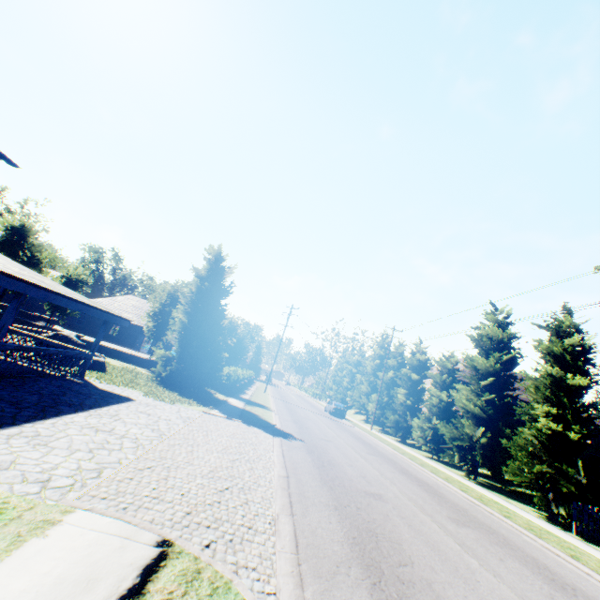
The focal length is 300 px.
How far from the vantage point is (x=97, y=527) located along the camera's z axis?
3.85 meters

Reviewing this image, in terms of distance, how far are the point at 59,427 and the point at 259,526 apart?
522 centimetres

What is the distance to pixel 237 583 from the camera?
3627 mm

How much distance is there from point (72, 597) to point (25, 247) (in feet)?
110

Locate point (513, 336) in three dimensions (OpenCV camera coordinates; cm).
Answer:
(1509, 255, 2122)

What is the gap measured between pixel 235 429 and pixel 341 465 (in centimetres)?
444

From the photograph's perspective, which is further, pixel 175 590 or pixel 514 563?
pixel 514 563

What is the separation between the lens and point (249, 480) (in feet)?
23.6

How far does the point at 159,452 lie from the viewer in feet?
23.9

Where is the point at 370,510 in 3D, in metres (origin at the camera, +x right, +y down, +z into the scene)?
(1.85, 5.51, 7.86)

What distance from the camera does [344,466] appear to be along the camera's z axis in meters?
11.9

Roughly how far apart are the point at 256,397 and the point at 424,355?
17.5 m

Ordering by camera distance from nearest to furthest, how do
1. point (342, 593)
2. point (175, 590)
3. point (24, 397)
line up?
point (175, 590), point (342, 593), point (24, 397)

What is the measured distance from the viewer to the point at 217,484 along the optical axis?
6.36m

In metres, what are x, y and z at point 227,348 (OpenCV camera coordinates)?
(-6.19, 4.12, 25.58)

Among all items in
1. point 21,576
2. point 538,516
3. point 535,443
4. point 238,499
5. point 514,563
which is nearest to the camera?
point 21,576

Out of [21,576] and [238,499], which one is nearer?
[21,576]

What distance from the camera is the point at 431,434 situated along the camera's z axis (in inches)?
958

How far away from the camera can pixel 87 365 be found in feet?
43.3

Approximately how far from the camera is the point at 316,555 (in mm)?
4934

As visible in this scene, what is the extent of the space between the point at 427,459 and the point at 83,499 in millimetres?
23171

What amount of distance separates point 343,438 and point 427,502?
9867 millimetres

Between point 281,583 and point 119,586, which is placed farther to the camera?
point 281,583
